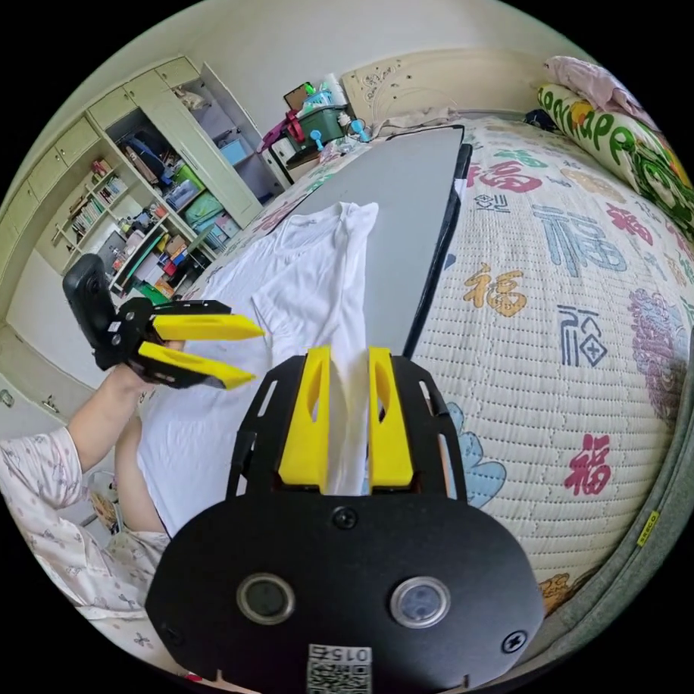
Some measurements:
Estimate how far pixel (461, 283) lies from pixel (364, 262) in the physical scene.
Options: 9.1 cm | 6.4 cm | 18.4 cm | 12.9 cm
18.4 cm
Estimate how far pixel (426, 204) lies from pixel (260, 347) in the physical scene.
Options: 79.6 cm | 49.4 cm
49.4 cm
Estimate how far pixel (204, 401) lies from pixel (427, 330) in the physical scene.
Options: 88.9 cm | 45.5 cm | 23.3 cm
45.5 cm
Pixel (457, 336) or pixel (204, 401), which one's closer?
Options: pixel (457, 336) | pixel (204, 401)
pixel (457, 336)
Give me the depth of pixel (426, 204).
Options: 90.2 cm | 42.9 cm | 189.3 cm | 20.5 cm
42.9 cm
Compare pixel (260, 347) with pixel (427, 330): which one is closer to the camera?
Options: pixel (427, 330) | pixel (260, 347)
pixel (427, 330)
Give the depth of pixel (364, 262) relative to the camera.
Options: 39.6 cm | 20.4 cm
39.6 cm
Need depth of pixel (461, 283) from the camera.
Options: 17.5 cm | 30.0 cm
30.0 cm
